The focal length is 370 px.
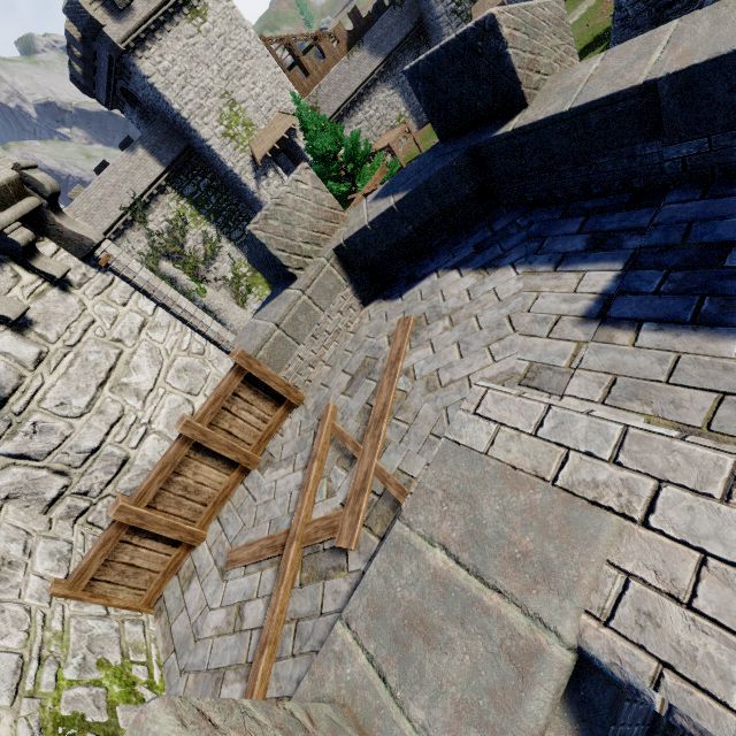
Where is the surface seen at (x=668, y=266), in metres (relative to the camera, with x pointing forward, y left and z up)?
(3.18, -2.60, 0.88)

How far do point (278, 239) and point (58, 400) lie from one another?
3.86 m

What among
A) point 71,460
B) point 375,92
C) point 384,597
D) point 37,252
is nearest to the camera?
point 384,597

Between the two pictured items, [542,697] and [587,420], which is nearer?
[542,697]

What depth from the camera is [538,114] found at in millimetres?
3887

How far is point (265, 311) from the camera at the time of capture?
5605 mm

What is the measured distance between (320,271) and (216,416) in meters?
2.49

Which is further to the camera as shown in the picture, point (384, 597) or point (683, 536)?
point (384, 597)

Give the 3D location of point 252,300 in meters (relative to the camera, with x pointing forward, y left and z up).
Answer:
(36.72, 11.53, 6.71)

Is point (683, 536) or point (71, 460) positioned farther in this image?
point (71, 460)

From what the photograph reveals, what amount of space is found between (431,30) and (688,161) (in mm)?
45807

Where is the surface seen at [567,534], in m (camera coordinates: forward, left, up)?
(1.58, -0.86, -0.71)

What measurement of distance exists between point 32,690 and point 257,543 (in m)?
2.05

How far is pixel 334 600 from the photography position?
129 inches

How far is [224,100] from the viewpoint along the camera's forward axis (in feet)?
96.7

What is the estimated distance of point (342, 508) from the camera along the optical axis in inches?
151

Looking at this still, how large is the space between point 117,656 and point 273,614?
1.99m

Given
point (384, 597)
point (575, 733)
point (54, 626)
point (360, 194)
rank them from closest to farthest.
point (575, 733), point (384, 597), point (54, 626), point (360, 194)

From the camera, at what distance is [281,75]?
3159 cm

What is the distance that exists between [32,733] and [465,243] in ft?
21.5

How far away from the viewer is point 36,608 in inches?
150

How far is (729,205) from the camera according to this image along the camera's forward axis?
314cm

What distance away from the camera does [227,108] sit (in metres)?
29.7
